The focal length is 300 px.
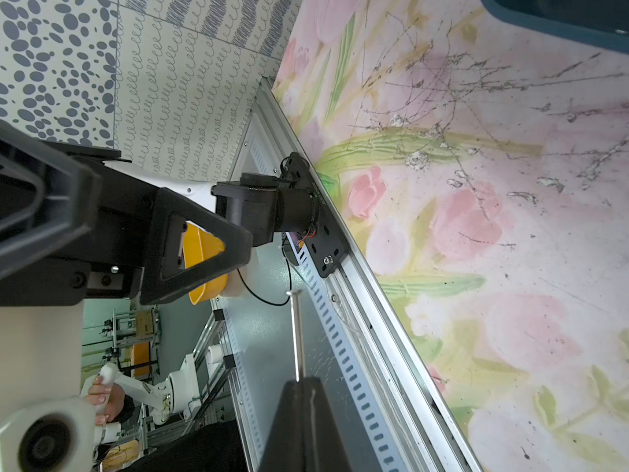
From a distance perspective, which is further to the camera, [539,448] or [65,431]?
[539,448]

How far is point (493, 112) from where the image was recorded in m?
0.258

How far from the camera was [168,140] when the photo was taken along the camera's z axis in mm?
619

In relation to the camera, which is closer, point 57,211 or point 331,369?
point 57,211

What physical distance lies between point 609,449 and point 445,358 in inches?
4.52

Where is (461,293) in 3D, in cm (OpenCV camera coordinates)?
(13.7, 5.0, 28.7)

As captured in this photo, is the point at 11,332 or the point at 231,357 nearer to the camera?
the point at 11,332

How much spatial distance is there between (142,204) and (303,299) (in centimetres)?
35.1

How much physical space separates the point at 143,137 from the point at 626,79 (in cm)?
68.7

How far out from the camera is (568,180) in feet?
0.724

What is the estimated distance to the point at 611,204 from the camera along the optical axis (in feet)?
0.670

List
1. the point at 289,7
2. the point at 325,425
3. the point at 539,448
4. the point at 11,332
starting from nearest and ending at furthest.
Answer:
the point at 325,425, the point at 11,332, the point at 539,448, the point at 289,7

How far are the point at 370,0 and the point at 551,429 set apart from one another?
438 mm

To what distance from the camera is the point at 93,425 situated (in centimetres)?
14.0

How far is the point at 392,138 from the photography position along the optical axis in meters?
0.343

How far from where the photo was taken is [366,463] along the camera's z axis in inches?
15.36

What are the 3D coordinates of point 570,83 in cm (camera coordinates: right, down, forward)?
(18.2, -10.1, 21.7)

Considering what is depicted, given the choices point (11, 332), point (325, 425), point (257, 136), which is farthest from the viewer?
point (257, 136)

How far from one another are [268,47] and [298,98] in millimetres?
157

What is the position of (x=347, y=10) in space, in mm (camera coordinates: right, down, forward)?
(44, -285, 394)

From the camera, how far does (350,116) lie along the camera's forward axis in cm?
39.5

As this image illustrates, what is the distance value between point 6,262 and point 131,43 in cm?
52.9

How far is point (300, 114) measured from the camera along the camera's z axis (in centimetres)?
49.1
